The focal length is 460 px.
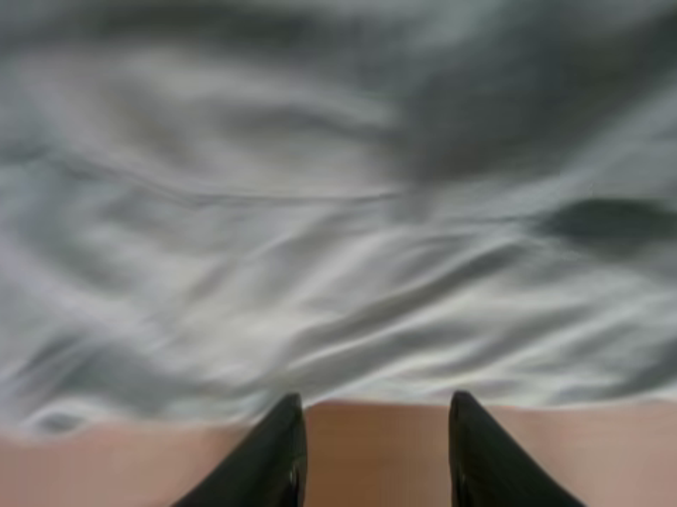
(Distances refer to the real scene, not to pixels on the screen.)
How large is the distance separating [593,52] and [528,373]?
0.378 feet

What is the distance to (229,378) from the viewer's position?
183 millimetres

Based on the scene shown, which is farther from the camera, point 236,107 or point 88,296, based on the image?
point 88,296

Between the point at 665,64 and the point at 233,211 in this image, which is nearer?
the point at 665,64

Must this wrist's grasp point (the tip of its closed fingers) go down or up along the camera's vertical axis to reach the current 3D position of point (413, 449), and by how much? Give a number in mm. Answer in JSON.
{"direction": "down", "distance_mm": 55}

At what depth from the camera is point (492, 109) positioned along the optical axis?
0.361ft

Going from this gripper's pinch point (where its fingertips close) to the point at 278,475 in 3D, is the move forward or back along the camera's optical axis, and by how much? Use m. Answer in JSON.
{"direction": "back", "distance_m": 0.022}

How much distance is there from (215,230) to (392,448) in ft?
0.427

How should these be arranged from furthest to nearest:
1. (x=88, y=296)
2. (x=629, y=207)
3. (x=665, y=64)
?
(x=88, y=296)
(x=629, y=207)
(x=665, y=64)

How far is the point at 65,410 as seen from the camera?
0.204 metres

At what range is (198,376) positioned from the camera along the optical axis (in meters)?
0.184

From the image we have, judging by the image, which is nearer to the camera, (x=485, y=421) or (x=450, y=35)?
(x=485, y=421)

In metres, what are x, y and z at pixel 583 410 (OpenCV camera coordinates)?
(0.100, 0.065, 0.178)

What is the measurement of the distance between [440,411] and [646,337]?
8.3cm

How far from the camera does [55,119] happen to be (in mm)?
124

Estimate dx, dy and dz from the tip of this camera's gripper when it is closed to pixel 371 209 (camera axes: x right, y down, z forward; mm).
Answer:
(2, -47, 36)

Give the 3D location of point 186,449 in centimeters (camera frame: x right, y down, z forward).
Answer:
(-6.9, 9.1, 21.7)

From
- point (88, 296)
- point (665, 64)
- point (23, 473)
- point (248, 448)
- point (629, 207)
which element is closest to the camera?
point (248, 448)

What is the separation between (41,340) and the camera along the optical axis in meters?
0.178

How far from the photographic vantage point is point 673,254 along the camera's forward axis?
13.0cm

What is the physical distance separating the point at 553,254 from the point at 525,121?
4.5 centimetres

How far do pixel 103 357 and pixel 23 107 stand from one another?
9.6 cm

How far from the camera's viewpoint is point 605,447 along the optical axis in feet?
0.636

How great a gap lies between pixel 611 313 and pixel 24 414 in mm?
240

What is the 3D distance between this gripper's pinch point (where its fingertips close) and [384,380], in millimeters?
84

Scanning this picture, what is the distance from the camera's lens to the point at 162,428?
208 mm

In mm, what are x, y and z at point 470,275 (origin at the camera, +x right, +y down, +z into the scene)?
(42, 7, 142)
